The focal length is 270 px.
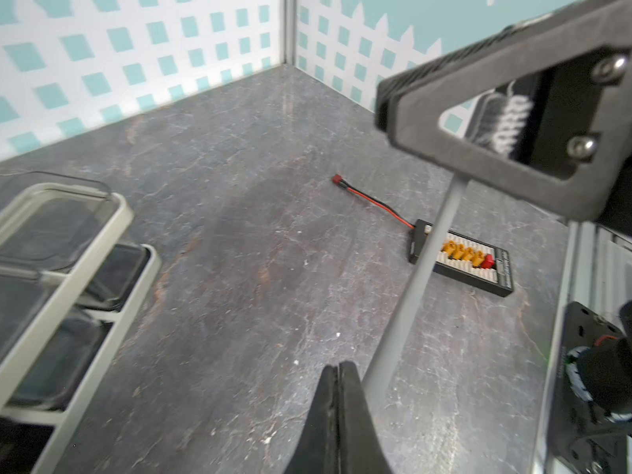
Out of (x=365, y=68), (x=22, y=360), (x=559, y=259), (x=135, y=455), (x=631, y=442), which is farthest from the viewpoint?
(x=365, y=68)

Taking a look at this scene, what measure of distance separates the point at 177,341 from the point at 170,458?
9.0 centimetres

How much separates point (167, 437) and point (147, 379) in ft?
0.17

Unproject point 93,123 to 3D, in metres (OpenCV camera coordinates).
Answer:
(-0.380, -0.184, 0.484)

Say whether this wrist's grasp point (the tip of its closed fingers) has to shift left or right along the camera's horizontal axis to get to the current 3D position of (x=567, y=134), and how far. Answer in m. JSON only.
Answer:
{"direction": "right", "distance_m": 0.076}

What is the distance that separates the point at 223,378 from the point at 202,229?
179 millimetres

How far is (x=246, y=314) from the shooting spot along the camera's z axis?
1.008ft

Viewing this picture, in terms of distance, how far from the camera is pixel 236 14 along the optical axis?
1.834 feet

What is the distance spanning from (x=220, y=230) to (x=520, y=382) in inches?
15.96

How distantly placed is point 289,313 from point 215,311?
0.08 metres

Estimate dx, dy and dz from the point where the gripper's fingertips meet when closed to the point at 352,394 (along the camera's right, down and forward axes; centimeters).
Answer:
(0.3, -0.5, -2.0)

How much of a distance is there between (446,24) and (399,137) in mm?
537

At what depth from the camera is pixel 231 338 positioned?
29.2 cm

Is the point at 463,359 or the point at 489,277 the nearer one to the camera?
the point at 463,359

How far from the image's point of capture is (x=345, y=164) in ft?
1.56

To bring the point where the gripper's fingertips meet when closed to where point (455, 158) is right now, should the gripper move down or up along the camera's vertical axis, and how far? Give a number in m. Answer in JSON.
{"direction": "up", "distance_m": 0.072}

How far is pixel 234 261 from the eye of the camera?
0.34 meters

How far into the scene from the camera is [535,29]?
6.9 centimetres

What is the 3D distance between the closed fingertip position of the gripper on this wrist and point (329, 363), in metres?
0.20

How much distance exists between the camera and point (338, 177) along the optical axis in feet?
1.45

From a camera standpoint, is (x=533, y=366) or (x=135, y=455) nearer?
(x=135, y=455)

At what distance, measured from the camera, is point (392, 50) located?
533 millimetres

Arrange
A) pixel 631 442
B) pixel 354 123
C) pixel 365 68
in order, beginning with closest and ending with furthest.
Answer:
pixel 631 442 → pixel 354 123 → pixel 365 68

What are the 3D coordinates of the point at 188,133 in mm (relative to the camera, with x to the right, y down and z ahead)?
(-218, -169, 475)

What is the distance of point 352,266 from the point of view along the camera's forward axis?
356 millimetres

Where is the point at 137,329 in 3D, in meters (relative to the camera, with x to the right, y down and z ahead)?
(-0.180, 0.087, 0.288)
